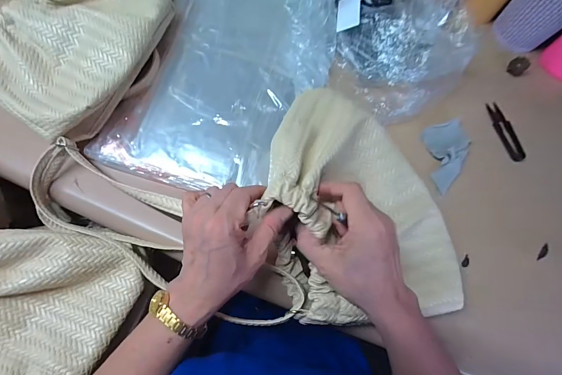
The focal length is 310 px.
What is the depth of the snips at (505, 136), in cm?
46.4
